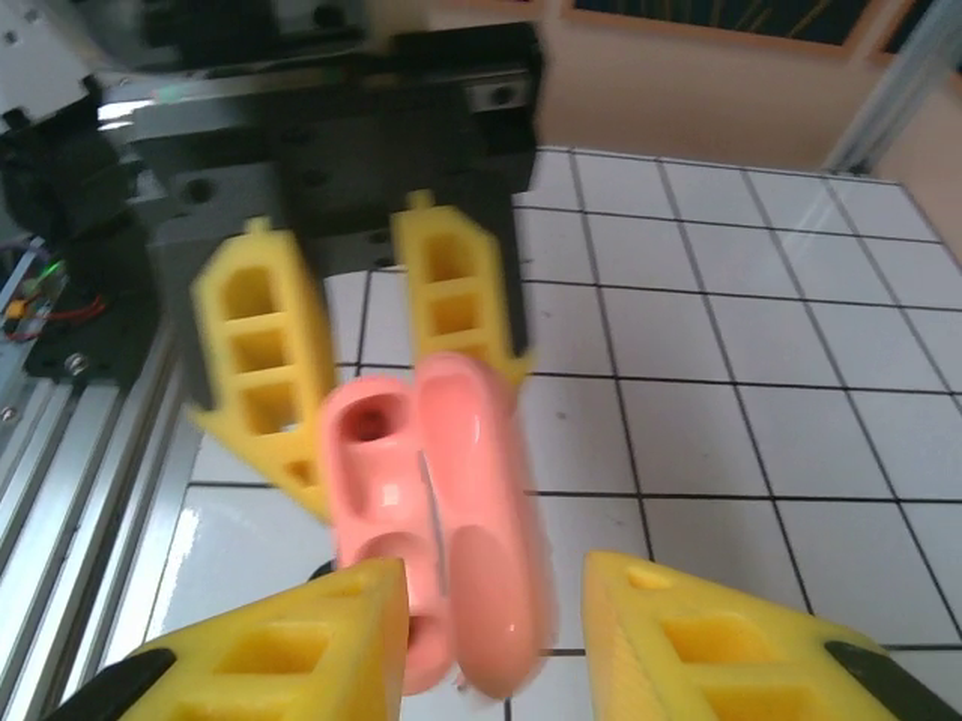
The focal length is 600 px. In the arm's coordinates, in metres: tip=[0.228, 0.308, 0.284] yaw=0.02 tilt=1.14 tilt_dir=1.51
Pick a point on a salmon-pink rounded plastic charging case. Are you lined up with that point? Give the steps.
Salmon-pink rounded plastic charging case: at (466, 536)
Where the gripper would land if lowered vertically: (490, 592)
Error right in the picture ≈ -0.004 m
Error up in the picture ≈ 0.009 m
Picture right, in the arm's axes = (cos(yaw), sin(yaw)) = (cos(0.02), sin(0.02)) = (1.000, 0.020)
Picture up, in the arm's axes = (-sin(yaw), cos(yaw)) = (-0.020, 1.000)
Move = error right × picture right + error up × picture up = -0.004 × (1.000, 0.020) + 0.009 × (-0.020, 1.000) = (-0.004, 0.009) m
Goal = tip + move = (0.228, 0.308) + (-0.004, 0.009) = (0.224, 0.317) m
Length of the move = √((-0.004)² + 0.009²) = 0.010 m
Lined up (within 0.02 m)? 0.010 < 0.02, so yes
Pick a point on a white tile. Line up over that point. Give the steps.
White tile: at (689, 434)
Where the gripper would land if lowered vertically: (490, 592)
Error right in the picture ≈ 0.200 m
Error up in the picture ≈ 0.205 m
Picture right, in the arm's axes = (cos(yaw), sin(yaw)) = (cos(0.02), sin(0.02)) = (1.000, 0.020)
Picture up, in the arm's axes = (-sin(yaw), cos(yaw)) = (-0.020, 1.000)
Move = error right × picture right + error up × picture up = 0.200 × (1.000, 0.020) + 0.205 × (-0.020, 1.000) = (0.196, 0.209) m
Goal = tip + move = (0.228, 0.308) + (0.196, 0.209) = (0.424, 0.517) m
Length of the move = √(0.196² + 0.209²) = 0.287 m
Lined up already (within 0.02 m)? 0.287 ≥ 0.02, so no
